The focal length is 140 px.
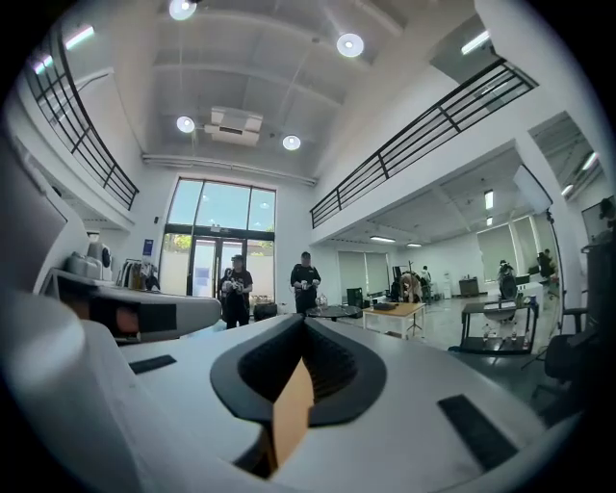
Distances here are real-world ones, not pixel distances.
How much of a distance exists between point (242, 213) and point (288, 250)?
3.218ft

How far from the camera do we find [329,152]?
209.6 cm

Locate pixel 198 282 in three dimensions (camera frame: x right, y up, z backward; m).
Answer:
(-1.601, -0.476, -1.791)

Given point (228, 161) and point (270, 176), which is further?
point (270, 176)

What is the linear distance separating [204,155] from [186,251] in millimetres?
1567

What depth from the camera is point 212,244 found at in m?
1.962

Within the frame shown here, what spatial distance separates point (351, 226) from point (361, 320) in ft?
6.068

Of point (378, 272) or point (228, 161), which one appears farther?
point (378, 272)

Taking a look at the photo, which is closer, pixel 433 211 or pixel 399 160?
pixel 399 160

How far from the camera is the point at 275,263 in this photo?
219.8 centimetres

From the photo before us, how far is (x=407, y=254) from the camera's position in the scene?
10.566 ft

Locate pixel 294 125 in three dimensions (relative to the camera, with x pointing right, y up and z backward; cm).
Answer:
(-24.2, 198.8, -191.0)

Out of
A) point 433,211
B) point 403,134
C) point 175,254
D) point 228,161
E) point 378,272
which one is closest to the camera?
point 403,134

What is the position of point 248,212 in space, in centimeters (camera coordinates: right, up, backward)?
(-99.7, 61.9, -226.2)

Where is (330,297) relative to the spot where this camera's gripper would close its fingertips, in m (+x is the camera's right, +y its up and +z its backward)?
(0.385, -0.784, -2.382)

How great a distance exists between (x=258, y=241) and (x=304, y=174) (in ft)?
4.944

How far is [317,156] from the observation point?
2.382 m

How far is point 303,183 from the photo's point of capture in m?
2.610

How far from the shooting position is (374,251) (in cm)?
329.6

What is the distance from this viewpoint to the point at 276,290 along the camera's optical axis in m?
2.121

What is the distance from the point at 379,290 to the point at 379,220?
2.061 m

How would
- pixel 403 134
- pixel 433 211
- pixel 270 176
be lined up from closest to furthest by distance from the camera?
pixel 403 134
pixel 433 211
pixel 270 176

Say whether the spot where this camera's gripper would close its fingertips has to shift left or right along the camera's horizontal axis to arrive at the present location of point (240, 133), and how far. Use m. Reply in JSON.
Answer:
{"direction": "left", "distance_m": 0.890}

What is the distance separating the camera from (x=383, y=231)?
7.466ft

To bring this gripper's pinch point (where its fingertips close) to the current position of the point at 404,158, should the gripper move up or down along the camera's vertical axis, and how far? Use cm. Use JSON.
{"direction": "up", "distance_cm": 89.9}

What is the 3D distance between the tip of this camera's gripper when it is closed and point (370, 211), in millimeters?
1517

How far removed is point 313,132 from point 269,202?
56.26 inches
